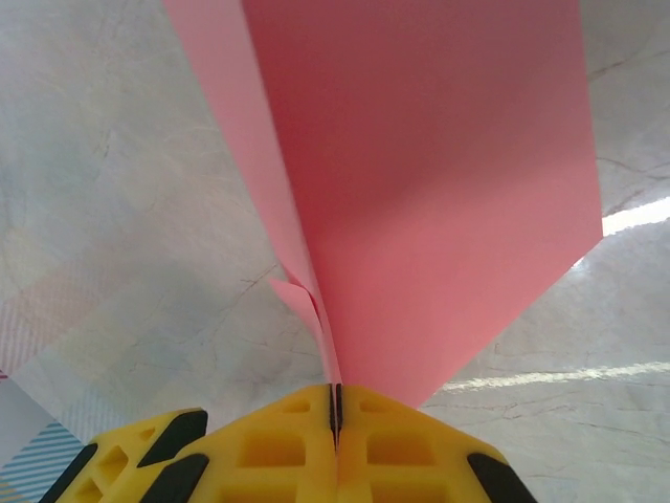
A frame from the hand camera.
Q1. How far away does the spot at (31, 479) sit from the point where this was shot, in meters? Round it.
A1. 0.54m.

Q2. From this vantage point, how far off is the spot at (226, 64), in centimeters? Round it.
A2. 12cm.

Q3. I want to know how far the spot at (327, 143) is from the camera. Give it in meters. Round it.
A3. 0.12m.

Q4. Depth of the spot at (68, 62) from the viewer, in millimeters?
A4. 147mm.

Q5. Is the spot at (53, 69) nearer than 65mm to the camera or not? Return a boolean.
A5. False

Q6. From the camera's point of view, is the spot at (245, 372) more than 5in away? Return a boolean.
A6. True

